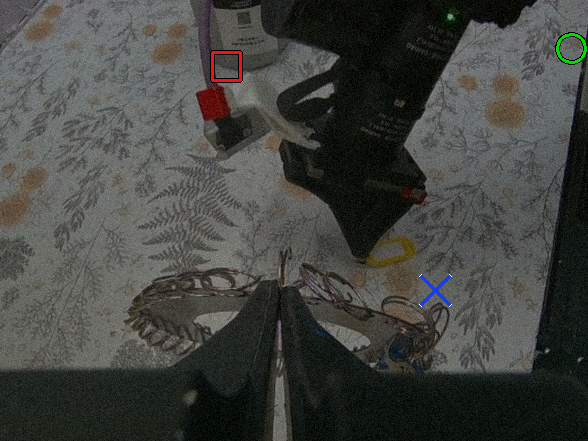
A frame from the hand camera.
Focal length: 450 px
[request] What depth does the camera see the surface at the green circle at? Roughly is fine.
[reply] about 51 centimetres
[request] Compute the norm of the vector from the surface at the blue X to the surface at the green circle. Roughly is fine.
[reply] about 34 centimetres
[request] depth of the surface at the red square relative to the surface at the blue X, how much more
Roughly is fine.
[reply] about 15 centimetres
